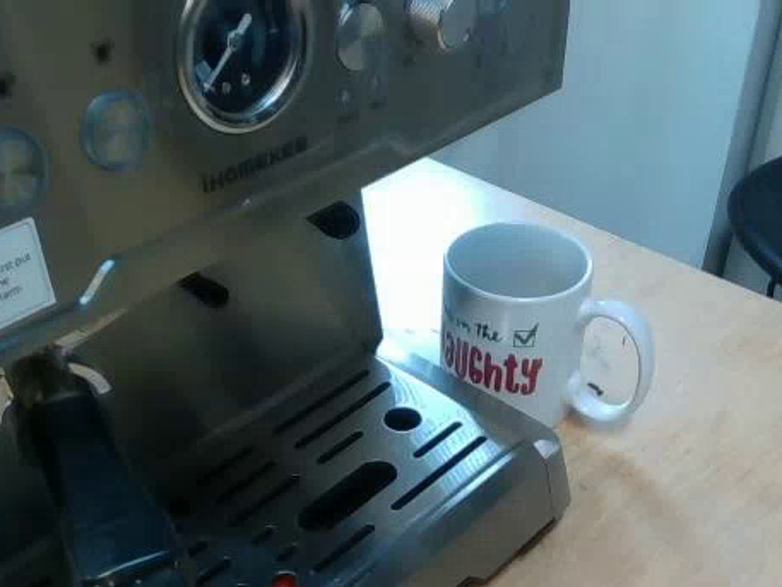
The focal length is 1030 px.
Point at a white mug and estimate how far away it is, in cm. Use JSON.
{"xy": [521, 308], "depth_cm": 52.2}
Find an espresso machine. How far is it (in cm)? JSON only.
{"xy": [163, 569], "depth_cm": 24.8}
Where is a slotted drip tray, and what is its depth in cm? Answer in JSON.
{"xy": [288, 503], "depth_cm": 46.4}
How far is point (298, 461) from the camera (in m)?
0.484
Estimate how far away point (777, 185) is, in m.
1.218
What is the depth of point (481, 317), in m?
0.535
